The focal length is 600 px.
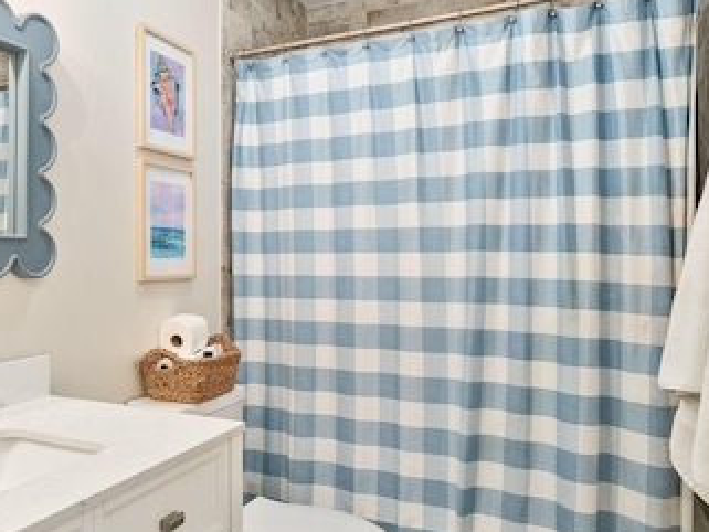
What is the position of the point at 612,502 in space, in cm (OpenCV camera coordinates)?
(70, 67, 192)

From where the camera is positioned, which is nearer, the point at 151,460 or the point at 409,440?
the point at 151,460

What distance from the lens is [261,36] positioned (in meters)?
2.54

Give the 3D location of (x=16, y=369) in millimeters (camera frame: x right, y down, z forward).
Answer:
(-804, 248, 1311)

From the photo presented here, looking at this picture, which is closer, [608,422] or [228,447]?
[228,447]

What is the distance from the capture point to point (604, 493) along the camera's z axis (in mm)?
1924

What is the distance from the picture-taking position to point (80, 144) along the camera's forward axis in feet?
5.09

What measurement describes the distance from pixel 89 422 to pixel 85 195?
0.67 m

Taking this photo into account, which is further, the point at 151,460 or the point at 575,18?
the point at 575,18

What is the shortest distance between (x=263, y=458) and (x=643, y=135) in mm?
1633

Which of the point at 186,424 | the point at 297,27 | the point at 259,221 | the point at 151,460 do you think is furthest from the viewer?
the point at 297,27

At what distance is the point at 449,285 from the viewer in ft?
6.76

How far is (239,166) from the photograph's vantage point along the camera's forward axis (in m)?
2.29

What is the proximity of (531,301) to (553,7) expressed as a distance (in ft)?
2.92

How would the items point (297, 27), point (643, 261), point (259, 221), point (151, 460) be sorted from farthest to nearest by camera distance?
point (297, 27) → point (259, 221) → point (643, 261) → point (151, 460)

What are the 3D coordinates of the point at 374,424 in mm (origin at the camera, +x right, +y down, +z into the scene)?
(45, 547, 2144)

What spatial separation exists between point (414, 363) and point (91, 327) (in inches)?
41.7

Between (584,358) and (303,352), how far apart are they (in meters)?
0.89

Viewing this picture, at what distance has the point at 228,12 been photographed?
90.3 inches

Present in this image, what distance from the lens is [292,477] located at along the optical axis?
7.32ft

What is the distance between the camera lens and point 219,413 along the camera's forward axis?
1.88 meters

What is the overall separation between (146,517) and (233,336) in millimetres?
1339

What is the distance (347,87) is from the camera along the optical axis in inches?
85.3
